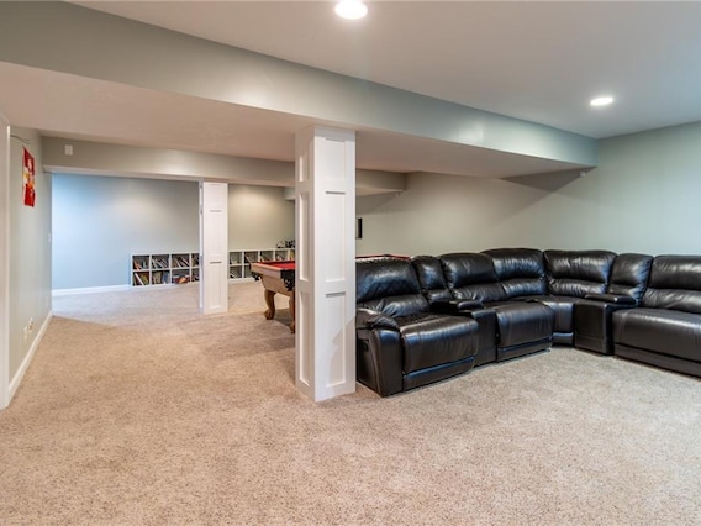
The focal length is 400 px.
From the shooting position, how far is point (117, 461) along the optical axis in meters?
2.33

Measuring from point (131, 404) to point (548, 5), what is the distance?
12.3 ft

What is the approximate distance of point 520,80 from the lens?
10.3ft

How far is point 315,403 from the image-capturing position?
3103mm

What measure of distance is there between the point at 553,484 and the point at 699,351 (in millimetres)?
2407

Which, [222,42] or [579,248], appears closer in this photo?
[222,42]

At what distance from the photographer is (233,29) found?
7.63 feet

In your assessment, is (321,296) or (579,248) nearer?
(321,296)

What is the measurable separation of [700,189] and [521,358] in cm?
276

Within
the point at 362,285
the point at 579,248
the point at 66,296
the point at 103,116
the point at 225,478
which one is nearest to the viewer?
the point at 225,478

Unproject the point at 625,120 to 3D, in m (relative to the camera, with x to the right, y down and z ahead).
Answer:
(2.95, -1.53, 4.25)

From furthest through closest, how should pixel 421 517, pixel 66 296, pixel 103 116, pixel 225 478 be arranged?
1. pixel 66 296
2. pixel 103 116
3. pixel 225 478
4. pixel 421 517

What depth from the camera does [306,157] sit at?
10.4 feet

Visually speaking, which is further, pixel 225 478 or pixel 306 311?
pixel 306 311

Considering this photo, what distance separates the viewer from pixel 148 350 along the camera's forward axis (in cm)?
453

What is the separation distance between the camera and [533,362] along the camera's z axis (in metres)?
4.01

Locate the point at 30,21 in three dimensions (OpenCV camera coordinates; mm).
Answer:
(-1546, -1166, 2009)

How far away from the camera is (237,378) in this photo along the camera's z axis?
3636 mm

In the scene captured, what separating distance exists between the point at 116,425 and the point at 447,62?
3339mm

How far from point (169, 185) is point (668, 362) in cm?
932

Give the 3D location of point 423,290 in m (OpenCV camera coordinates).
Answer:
(0.80, 0.30, 4.35)

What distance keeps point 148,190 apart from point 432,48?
807cm

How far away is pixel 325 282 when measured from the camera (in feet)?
10.4
